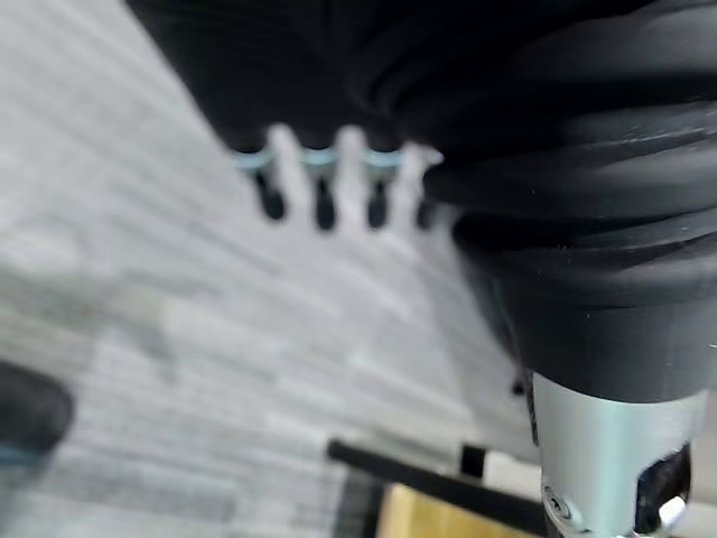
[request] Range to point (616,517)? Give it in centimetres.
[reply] Approximately 10.1 cm.
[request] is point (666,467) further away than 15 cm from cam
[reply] no
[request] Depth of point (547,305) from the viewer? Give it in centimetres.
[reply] Maybe 7.5 cm.
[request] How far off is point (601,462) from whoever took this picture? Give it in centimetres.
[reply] It's roughly 9.1 cm from the lens.
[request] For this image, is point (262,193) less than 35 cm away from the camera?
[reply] yes
